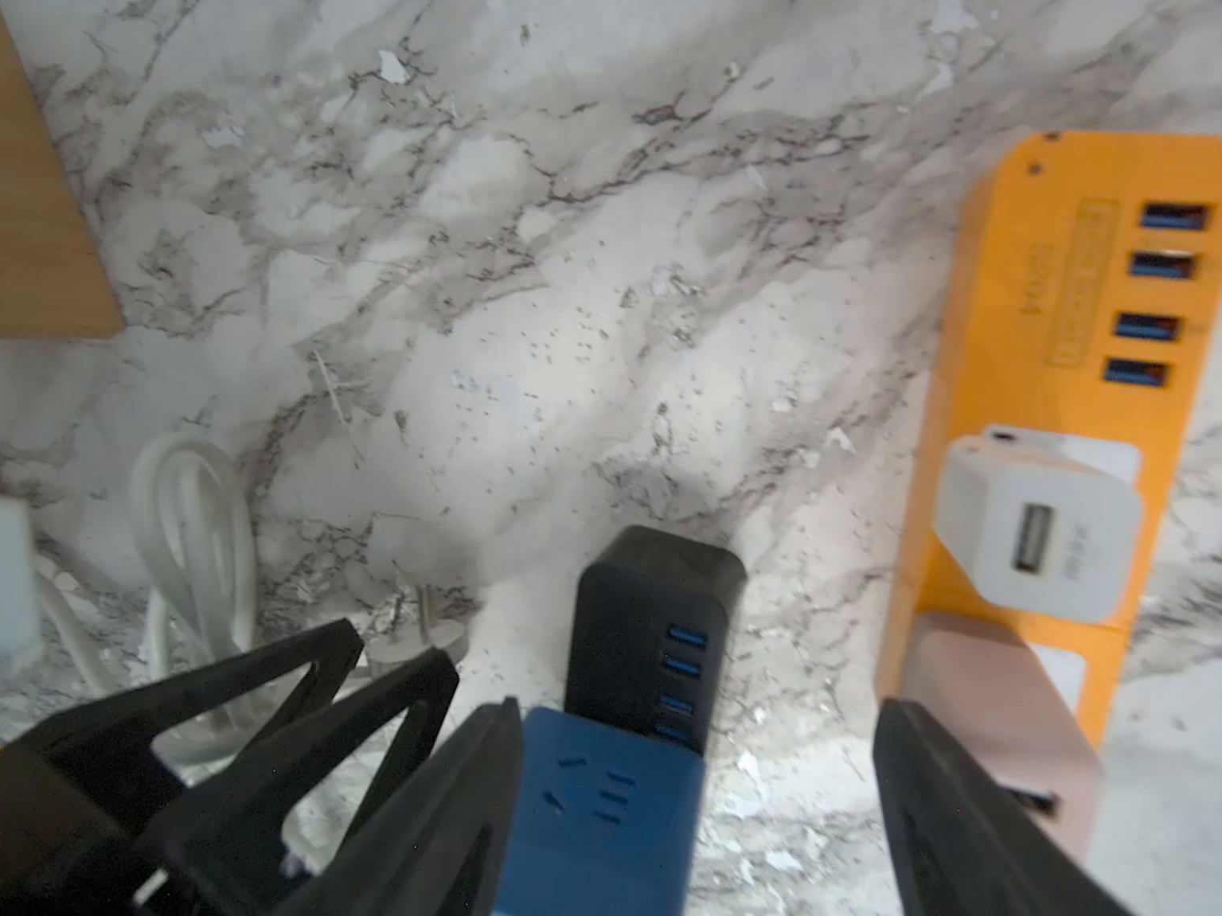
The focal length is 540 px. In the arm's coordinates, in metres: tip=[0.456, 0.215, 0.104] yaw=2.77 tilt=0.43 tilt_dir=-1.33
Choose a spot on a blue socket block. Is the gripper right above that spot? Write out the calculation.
Blue socket block: at (610, 795)
Where the gripper would land: (743, 588)
Error right in the image: about -0.030 m
Error up in the image: about -0.044 m
Image right, in the arm's axes = (cos(yaw), sin(yaw)) = (cos(2.77), sin(2.77)) = (-0.932, 0.363)
Image up, in the arm's axes = (-sin(yaw), cos(yaw)) = (-0.363, -0.932)
Move = error right * image right + error up * image up = -0.030 * (-0.932, 0.363) + (-0.044) * (-0.363, -0.932) = (0.044, 0.030) m
Target = tip + move = (0.456, 0.215) + (0.044, 0.030) = (0.500, 0.245) m
Length of the move = sqrt(0.044^2 + 0.030^2) = 0.053 m
Lined up (within 0.02 m)? 0.053 >= 0.02, so no
